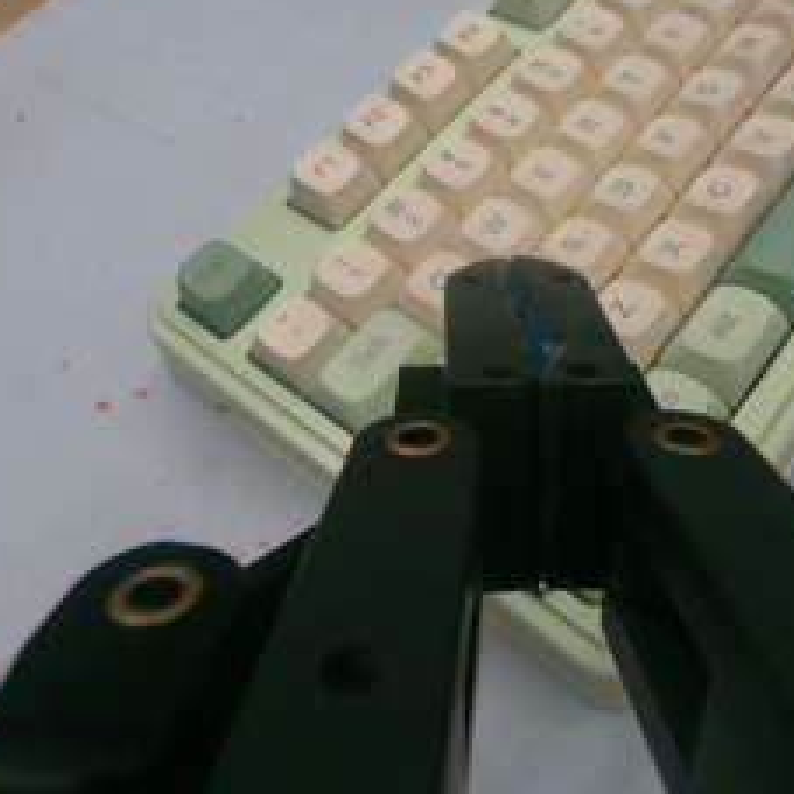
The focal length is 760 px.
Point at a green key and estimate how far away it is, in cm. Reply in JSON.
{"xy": [229, 285], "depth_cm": 17.3}
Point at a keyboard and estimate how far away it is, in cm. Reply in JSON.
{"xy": [701, 124], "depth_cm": 18.2}
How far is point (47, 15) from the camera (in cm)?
35.4
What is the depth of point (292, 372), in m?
0.163
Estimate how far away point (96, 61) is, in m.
0.319
